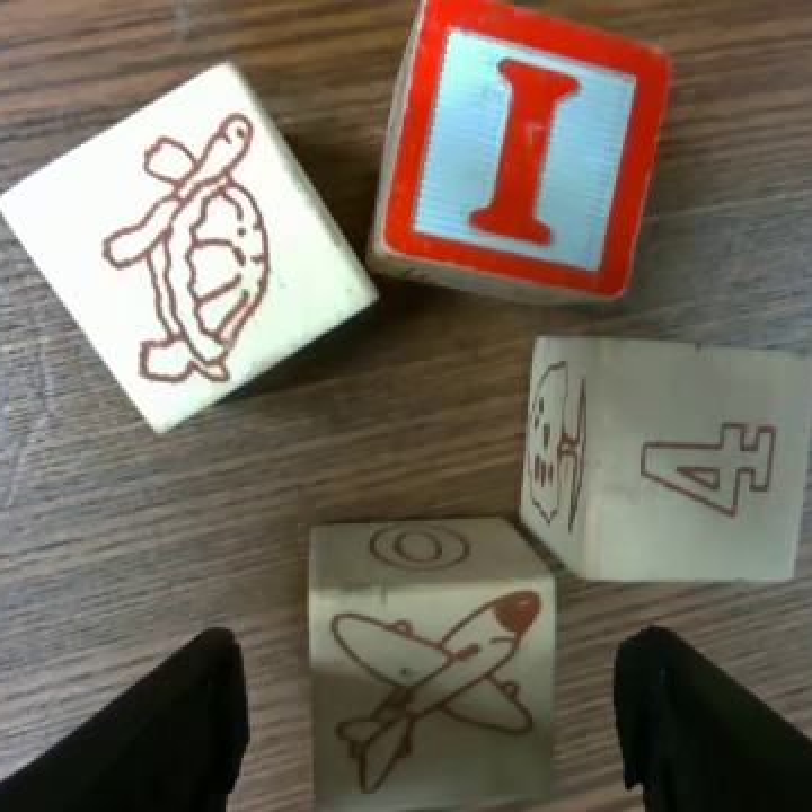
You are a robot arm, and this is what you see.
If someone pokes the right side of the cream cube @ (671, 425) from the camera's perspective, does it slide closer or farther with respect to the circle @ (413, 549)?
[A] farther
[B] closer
[B]
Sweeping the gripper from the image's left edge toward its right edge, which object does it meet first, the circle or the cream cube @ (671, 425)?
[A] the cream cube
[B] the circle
[B]
